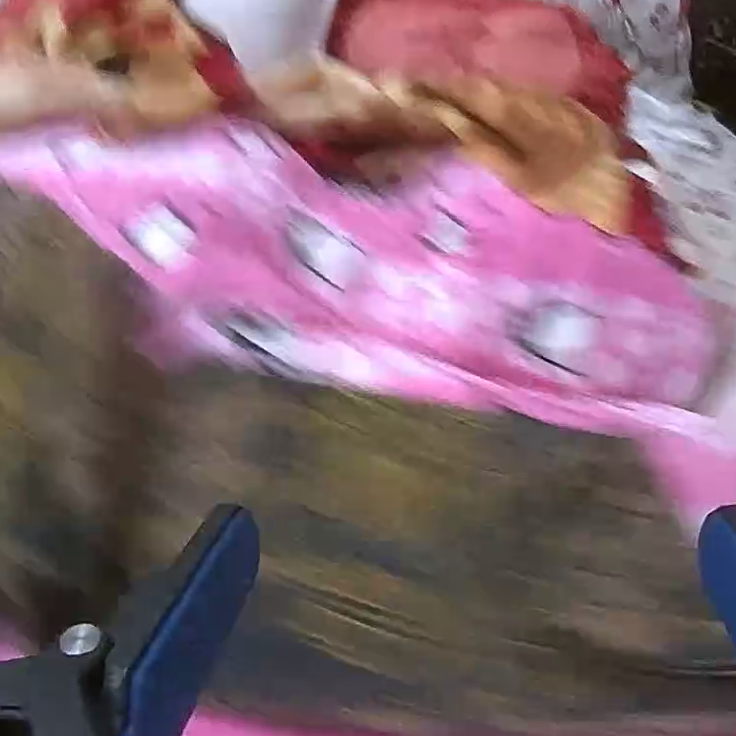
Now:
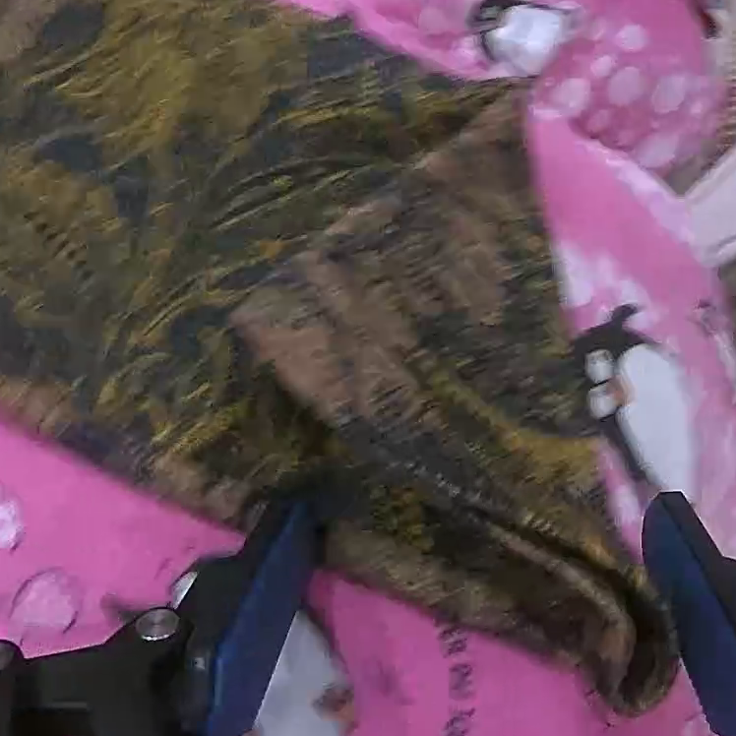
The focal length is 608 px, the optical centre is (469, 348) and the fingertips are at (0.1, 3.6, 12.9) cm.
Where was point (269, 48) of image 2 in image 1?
[456, 442]
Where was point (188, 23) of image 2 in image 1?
[383, 433]
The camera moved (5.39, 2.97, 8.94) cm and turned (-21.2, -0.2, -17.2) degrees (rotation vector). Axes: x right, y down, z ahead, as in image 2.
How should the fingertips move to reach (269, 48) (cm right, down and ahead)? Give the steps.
In image 1: (456, 442)
Lens distortion: too large to triangulate
Estimated depth: about 13.9 cm
Right of the camera: about -5.2 cm
Down from the camera: about -7.8 cm
Offset = (right, down, depth) - fingertips = (-5.2, -7.8, 13.9) - (0.1, 3.6, 12.9) = (-5.3, -11.4, 1.0) cm
Between the fingers? no
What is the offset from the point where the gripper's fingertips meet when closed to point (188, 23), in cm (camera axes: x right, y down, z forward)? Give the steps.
In image 1: (383, 433)
Lens distortion: too large to triangulate
Estimated depth: about 14.1 cm
Right of the camera: about -8.0 cm
Down from the camera: about -9.2 cm
Offset = (right, down, depth) - fingertips = (-8.0, -9.2, 14.1) - (0.1, 3.6, 12.9) = (-8.1, -12.8, 1.2) cm
Between the fingers? no
